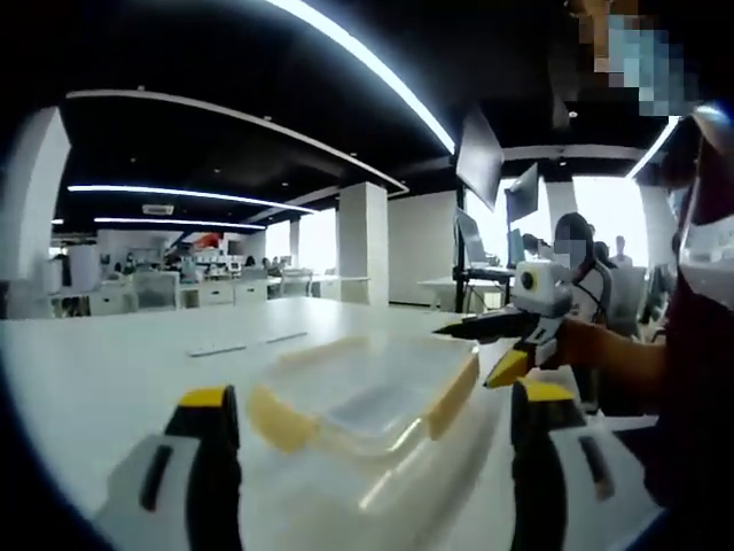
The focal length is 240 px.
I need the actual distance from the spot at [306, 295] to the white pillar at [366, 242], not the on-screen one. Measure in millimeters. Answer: About 1933 mm apart.
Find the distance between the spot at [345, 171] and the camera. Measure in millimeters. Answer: It's roughly 4266 mm from the lens.
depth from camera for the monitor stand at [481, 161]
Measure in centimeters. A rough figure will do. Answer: About 87 cm.
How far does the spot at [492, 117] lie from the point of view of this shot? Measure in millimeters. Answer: Roughly 2578 mm.
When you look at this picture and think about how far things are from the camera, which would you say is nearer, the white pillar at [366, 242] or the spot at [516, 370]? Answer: The spot at [516, 370], I think.
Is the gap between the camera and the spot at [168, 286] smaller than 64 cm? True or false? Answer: False
